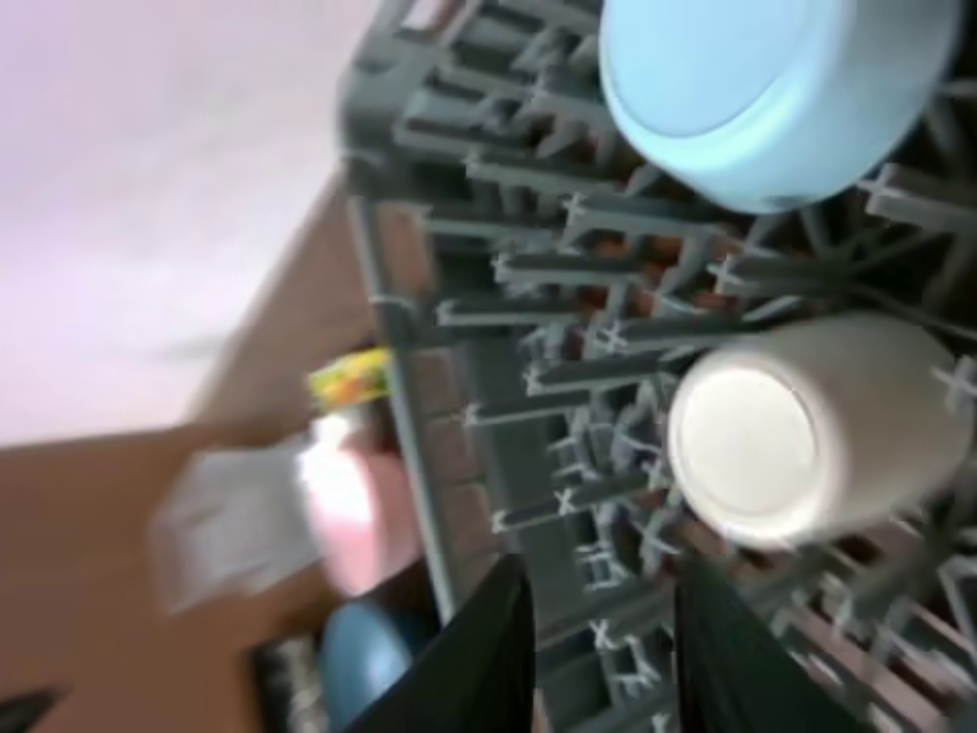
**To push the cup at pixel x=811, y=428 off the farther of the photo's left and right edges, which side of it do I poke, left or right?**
Right.

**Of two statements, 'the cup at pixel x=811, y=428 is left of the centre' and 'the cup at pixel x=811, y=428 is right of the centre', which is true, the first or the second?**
The second.

